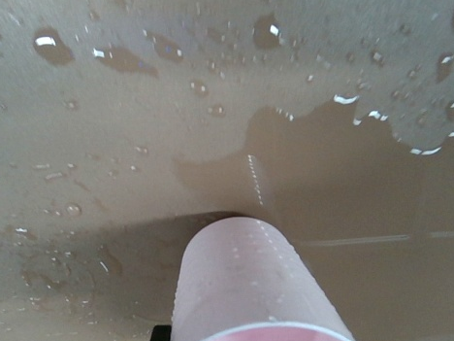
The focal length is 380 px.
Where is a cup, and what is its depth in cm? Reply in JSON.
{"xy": [253, 317], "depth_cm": 11.2}
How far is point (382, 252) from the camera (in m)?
0.211
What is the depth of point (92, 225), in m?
0.197
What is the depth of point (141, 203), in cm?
19.2
